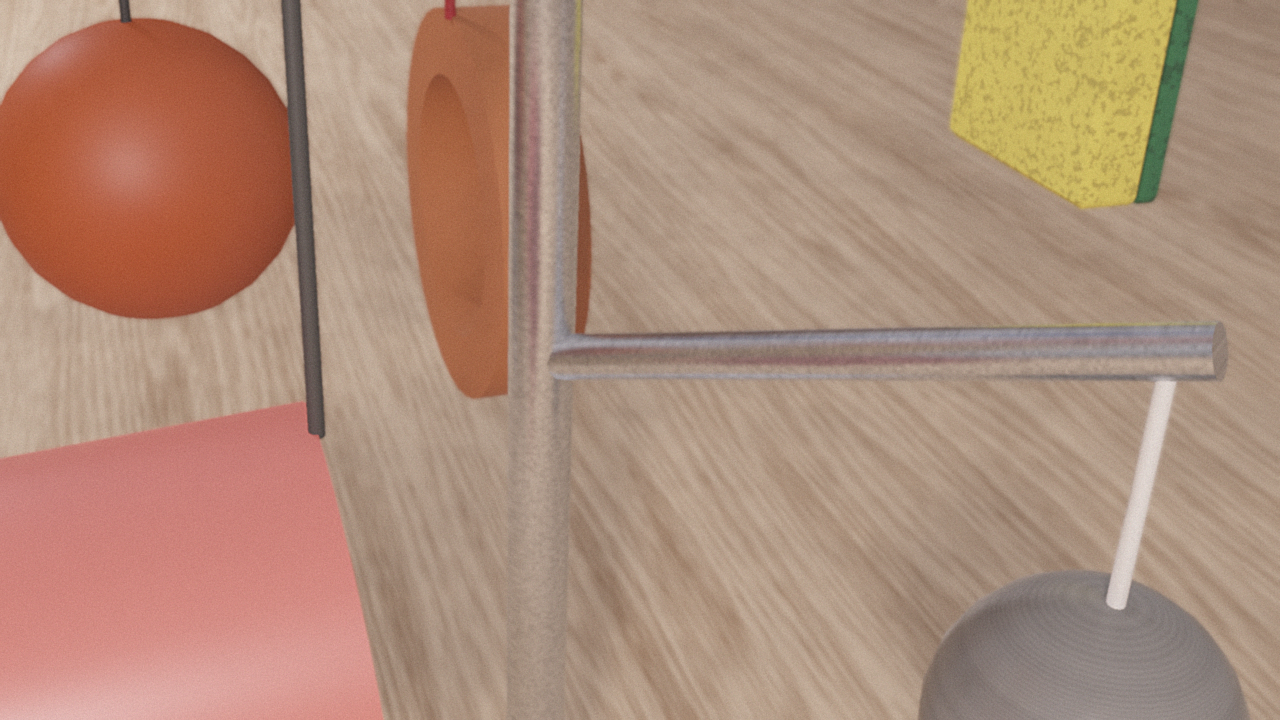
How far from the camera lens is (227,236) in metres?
0.309

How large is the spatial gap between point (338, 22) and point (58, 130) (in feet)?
4.224

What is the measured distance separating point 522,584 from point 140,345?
0.516 m

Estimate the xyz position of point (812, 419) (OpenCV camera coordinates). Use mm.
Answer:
(91, 32, 773)

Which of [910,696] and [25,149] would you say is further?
[910,696]

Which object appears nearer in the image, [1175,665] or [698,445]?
[1175,665]

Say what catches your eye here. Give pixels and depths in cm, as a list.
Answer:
- ball (145, 168): 29.5 cm

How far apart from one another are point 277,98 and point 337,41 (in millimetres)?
1183

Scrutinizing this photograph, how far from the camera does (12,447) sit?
71.0 cm

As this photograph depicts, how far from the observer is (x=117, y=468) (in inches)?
8.92

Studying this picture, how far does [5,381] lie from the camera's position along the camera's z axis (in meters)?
0.772

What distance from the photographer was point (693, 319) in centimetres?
88.3

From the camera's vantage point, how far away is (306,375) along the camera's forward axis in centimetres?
23.0

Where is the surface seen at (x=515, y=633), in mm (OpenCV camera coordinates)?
(-32, 71, 379)

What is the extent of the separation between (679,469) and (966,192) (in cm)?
49.7

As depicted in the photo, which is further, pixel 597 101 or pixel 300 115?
pixel 597 101

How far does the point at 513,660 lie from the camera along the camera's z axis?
15.11 inches

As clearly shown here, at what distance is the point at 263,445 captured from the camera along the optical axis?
0.760 feet
